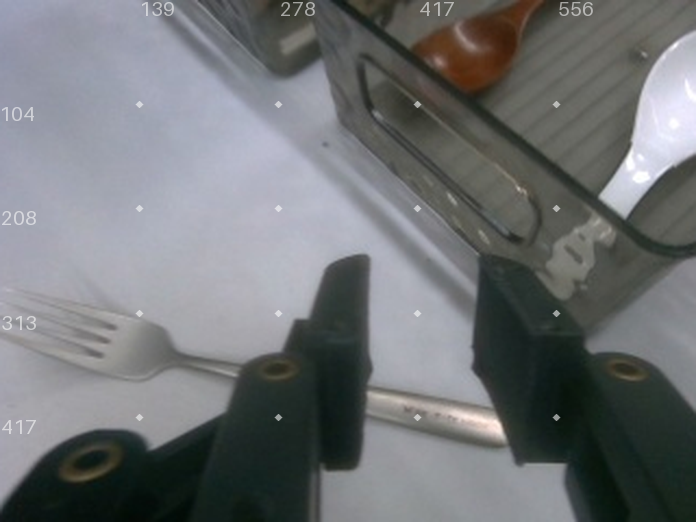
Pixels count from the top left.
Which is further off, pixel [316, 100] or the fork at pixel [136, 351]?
pixel [316, 100]
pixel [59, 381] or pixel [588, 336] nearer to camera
pixel [588, 336]
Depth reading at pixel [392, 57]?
roughly 139 mm
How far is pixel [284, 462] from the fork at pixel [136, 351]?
roughly 160 mm
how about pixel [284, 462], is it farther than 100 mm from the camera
nope
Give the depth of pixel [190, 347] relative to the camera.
roughly 191 mm
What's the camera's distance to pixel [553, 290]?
roughly 151 mm
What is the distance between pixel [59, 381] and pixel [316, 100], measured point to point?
roughly 165 mm
